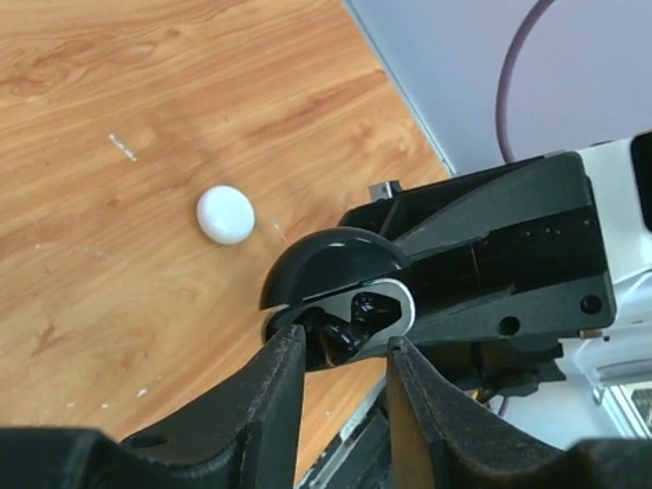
Would a 0.11 m slot accommodate the white rounded blob widthwise? yes
